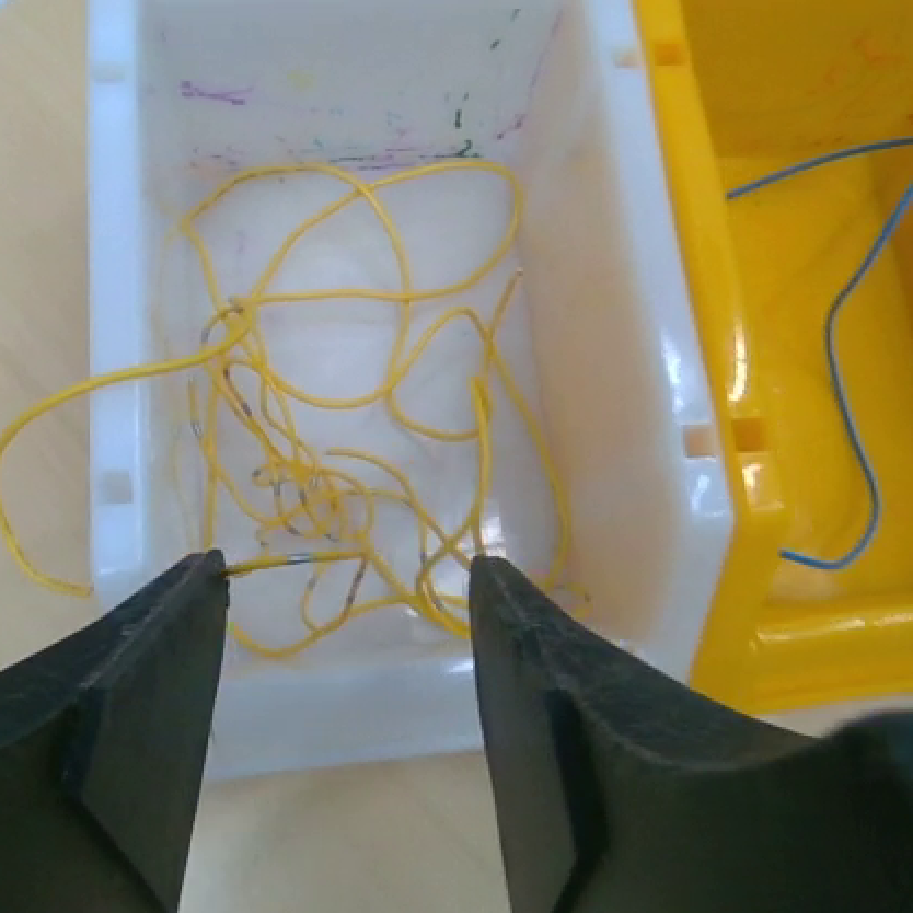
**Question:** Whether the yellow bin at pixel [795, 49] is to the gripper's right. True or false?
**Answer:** true

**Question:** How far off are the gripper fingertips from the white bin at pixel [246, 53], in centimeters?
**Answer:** 13.8 centimeters

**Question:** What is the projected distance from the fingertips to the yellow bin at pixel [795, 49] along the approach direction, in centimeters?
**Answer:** 14.5 centimeters

